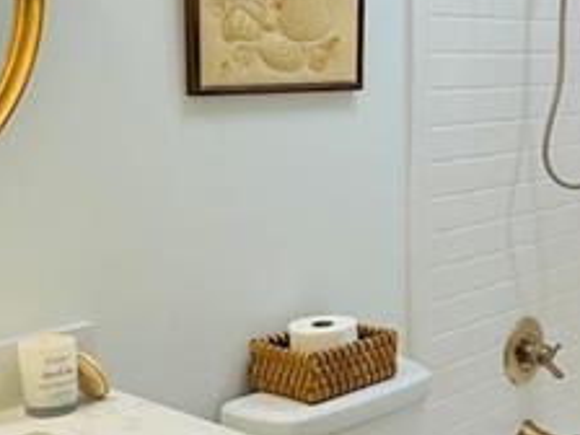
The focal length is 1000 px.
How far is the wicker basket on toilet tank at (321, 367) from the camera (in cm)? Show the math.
Edges: (244, 375), (398, 358)
True span ≈ 29.3 cm
Span in pixels = √((398 − 244)² + (375 − 358)²) = 155 px
Depth = focal length × true span ÷ span in pixels = 1000 × 29.3 ÷ 155 = 189.0 cm
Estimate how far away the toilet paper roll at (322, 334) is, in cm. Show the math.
Edges: (288, 338), (359, 328)
True span ≈ 13.9 cm
Span in pixels = √((359 − 288)² + (338 − 328)²) = 72 px
Depth = focal length × true span ÷ span in pixels = 1000 × 13.9 ÷ 72 = 193.1 cm
